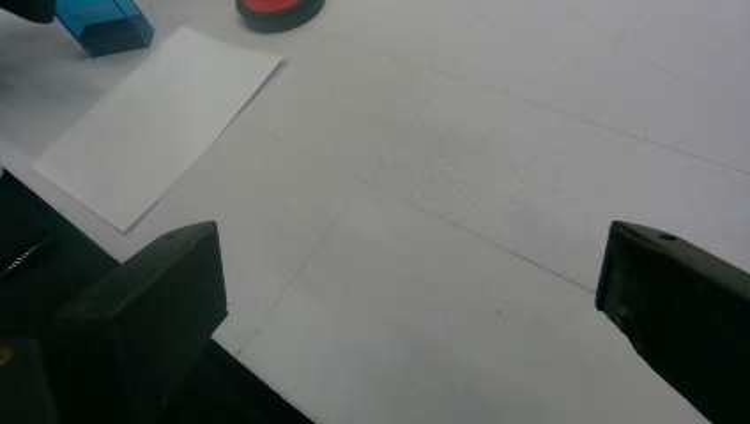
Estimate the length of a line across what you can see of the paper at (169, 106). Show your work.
Real size ≈ 14.7 cm
Opposite edges: (77, 199), (230, 46)
Apparent size = √((230 - 77)² + (199 - 46)²) = 216 px
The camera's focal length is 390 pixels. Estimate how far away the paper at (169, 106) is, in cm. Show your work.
Depth = focal length × real size / apparent size = 390 × 14.7 / 216 = 26.5 cm
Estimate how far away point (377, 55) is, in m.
0.26
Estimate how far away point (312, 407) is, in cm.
16.1
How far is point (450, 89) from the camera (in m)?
0.24
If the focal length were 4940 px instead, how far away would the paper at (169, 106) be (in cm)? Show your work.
Depth = focal length × real size / apparent size = 4940 × 14.7 / 216 = 336.2 cm
